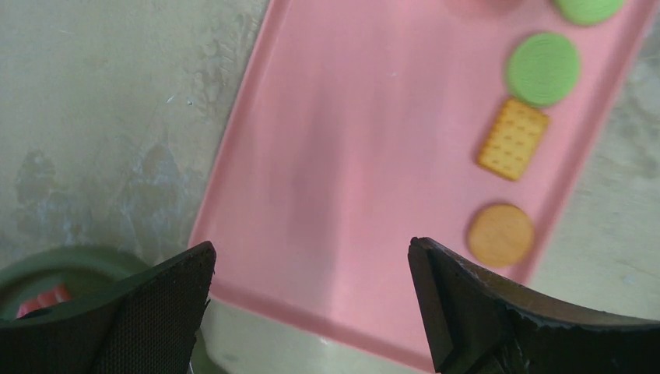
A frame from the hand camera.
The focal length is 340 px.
### Need depth of the spot at <440, 232> from the camera. Report lengths in cm. Roughly is fine. Tell me briefly.
The camera is 23 cm from the spot at <440, 232>.

### Need depth of the spot at <447, 103> from the camera. Report lengths in cm. Roughly is fine. Tell me briefly.
Close to 22 cm.

### Which is closest to the camera between the spot at <633, 258> and the spot at <206, 250>? Tell me briefly.
I'd say the spot at <206, 250>.

### Depth estimate for the spot at <175, 174>, please. Report lengths in cm. Roughly is fine. Tell me briefly.
I'd estimate 22 cm.

